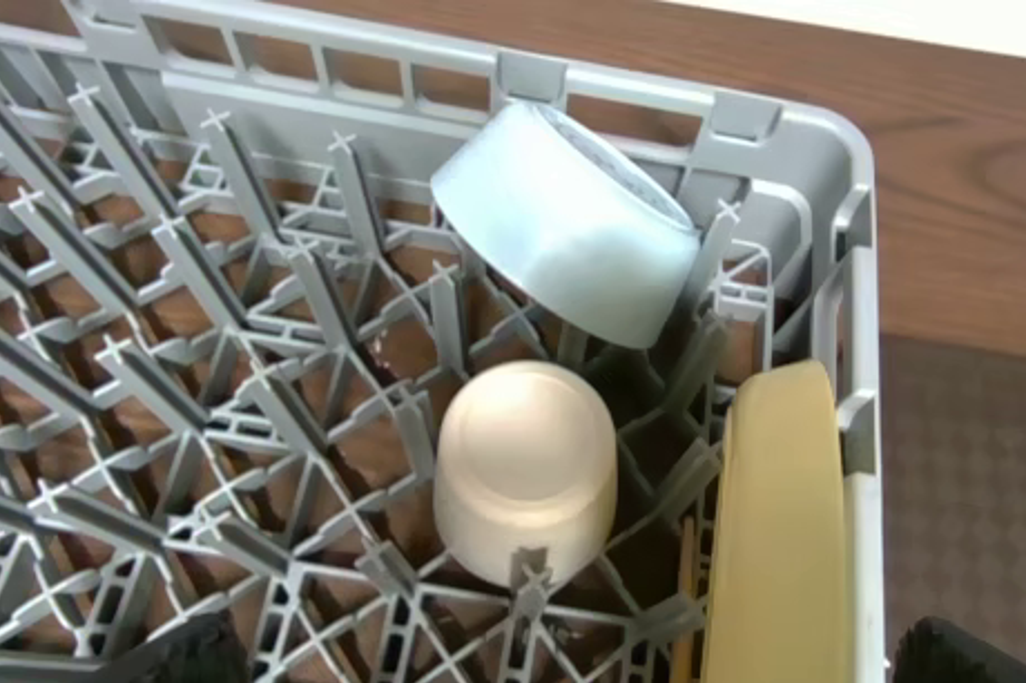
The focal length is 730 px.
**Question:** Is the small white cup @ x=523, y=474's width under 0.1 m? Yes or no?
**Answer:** Yes

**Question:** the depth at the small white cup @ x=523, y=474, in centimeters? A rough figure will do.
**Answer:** 23

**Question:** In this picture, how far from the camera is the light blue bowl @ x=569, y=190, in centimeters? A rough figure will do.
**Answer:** 25

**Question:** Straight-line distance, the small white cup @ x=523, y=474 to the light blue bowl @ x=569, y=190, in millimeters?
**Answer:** 101

